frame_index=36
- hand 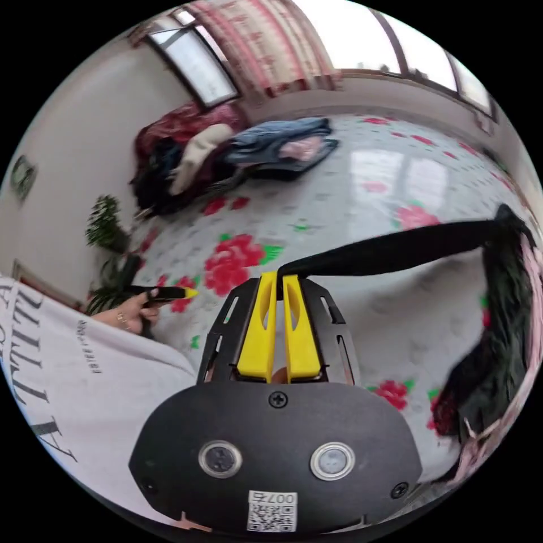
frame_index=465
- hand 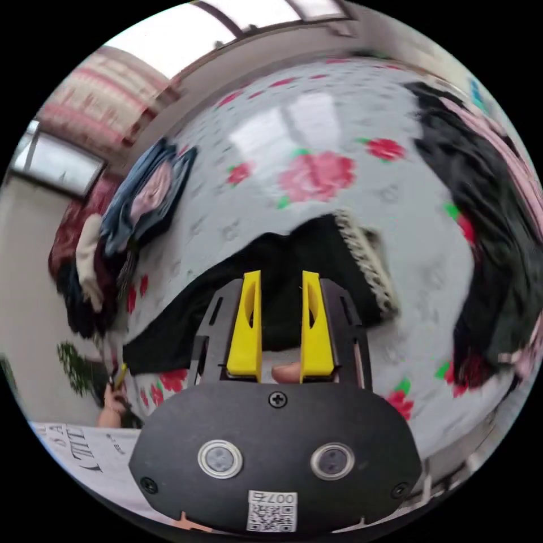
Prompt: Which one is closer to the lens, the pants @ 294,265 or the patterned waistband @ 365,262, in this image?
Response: patterned waistband

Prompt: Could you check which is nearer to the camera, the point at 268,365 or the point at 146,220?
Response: point at 268,365

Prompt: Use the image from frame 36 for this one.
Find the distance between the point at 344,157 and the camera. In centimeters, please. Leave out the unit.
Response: 47.1

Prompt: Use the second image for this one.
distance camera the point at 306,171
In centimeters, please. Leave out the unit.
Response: 24.6

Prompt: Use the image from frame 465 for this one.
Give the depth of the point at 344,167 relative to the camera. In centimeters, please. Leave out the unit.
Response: 21.8

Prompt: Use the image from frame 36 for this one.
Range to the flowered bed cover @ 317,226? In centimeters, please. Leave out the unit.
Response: 37.3

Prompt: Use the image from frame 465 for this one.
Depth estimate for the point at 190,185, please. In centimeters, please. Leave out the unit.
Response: 40.5

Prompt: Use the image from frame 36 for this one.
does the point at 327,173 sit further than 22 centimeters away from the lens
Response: Yes.

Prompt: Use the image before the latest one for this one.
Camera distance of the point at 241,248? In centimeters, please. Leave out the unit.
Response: 43.0

